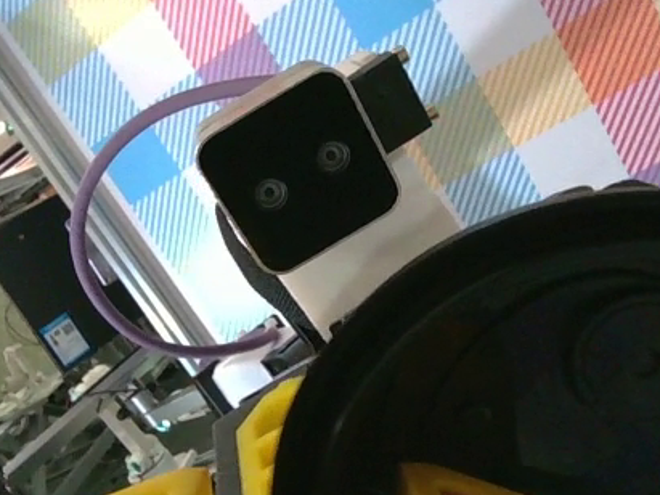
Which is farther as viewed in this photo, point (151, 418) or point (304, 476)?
point (151, 418)

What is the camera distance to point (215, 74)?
0.72 m

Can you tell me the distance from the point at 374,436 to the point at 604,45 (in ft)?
2.17

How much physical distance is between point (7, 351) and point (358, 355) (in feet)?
12.56

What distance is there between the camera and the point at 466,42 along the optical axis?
67.0 centimetres

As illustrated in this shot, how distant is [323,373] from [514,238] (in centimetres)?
2.9

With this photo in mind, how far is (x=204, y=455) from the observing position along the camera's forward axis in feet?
4.62

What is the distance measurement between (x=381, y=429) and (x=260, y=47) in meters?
0.67

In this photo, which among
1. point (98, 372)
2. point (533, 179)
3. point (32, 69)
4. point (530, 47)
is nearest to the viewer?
point (530, 47)

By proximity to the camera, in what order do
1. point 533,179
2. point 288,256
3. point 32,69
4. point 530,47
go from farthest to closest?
1. point 32,69
2. point 533,179
3. point 530,47
4. point 288,256

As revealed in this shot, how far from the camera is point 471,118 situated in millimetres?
695

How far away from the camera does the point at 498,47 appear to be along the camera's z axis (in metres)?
0.67

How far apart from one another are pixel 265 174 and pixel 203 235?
0.65m

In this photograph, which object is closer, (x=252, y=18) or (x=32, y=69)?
(x=252, y=18)

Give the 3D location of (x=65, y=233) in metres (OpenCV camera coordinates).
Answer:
(-0.392, -0.020, 0.911)

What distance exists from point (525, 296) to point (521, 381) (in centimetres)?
1.3

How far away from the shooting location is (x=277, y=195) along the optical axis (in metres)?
0.16

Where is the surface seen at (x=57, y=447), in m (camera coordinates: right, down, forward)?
(-0.424, 0.311, 0.945)

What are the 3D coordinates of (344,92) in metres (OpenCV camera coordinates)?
(0.003, -0.037, 0.154)

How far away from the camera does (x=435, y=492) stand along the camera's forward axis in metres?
0.08

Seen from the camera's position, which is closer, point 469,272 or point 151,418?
point 469,272

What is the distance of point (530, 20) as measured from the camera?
654mm

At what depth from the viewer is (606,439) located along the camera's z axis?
0.09 metres
